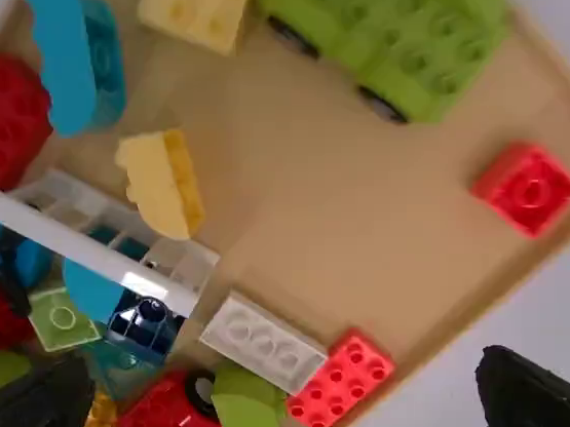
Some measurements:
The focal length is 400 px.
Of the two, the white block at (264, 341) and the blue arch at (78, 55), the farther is the white block.
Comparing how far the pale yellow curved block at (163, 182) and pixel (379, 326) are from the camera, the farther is pixel (379, 326).
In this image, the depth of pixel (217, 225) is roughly 0.208 meters.
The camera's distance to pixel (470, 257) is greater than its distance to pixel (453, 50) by 0.047 meters.
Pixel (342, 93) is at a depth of 0.188 meters.
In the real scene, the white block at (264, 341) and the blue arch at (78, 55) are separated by 0.155 meters, point to point.
